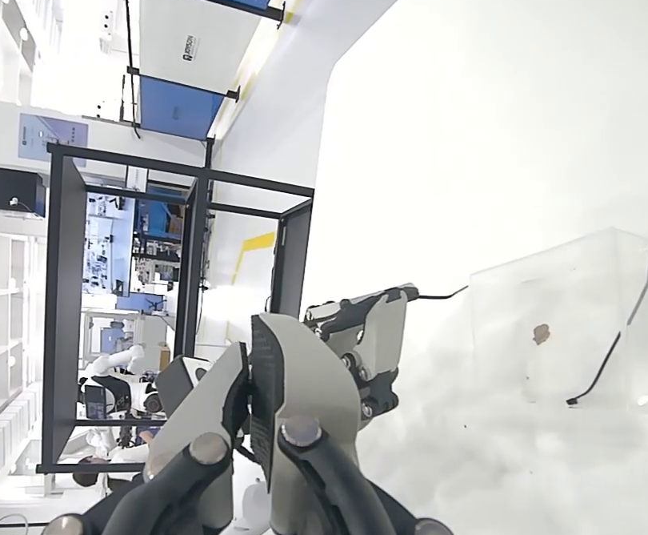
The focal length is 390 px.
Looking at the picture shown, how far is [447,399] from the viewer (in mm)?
344

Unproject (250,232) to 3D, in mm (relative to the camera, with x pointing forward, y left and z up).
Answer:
(2799, 537, 226)

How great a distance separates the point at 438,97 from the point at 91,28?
5.42m

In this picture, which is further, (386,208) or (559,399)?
(386,208)

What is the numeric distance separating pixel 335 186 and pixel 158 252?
338.9cm

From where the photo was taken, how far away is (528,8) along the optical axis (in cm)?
33.2

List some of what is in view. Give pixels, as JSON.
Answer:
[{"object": "clear box", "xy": [552, 283]}]

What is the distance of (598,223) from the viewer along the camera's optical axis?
0.26 metres

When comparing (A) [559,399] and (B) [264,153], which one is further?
(B) [264,153]

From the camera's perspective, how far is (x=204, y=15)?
2.67 meters

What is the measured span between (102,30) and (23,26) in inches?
38.11

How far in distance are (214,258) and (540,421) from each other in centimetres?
352.3

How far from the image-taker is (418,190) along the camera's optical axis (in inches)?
16.63

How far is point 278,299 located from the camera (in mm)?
1235

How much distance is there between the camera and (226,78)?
3.27m

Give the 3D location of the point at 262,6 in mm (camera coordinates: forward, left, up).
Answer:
(2606, 402, 1668)

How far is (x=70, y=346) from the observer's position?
0.92 meters

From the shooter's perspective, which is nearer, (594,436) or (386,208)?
(594,436)
